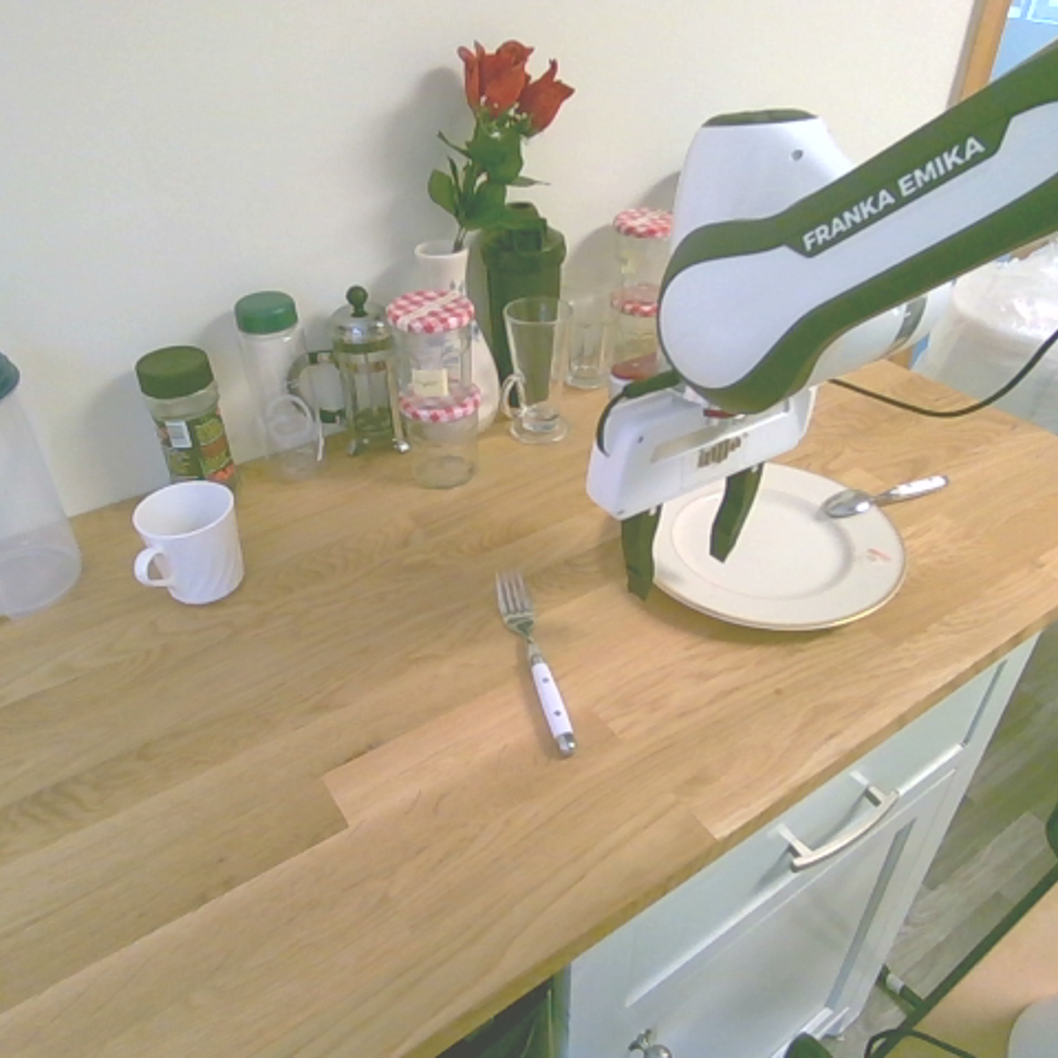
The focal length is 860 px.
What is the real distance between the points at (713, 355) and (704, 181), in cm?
14.2
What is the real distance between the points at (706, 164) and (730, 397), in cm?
15.8
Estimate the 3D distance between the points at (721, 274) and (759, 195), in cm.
11.2
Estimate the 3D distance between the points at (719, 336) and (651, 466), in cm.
17.7
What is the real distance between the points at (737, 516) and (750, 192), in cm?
27.6
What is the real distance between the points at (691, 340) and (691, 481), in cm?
20.2
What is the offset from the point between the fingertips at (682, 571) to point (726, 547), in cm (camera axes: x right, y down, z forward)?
3.8, -2.0, 0.5
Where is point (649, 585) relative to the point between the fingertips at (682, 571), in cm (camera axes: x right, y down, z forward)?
-3.3, 0.9, -3.5
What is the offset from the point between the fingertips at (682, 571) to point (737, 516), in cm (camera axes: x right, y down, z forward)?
4.2, -4.5, -1.5
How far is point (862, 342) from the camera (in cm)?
44.9
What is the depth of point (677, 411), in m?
0.583
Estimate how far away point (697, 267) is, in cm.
43.1
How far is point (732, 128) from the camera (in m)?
0.492
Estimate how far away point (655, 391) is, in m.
0.578
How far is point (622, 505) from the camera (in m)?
0.599
